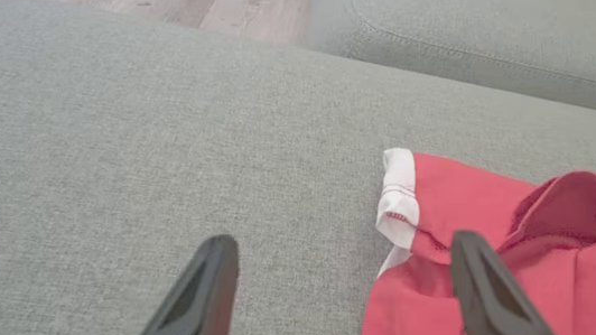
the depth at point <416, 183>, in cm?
Depth: 24.9 cm.
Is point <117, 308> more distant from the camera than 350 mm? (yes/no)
no
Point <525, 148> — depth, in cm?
Maybe 36.1 cm.
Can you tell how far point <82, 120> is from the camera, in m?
Around 0.307 m.
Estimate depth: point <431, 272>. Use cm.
Estimated at 22.5 cm.
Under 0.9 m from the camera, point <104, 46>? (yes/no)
yes
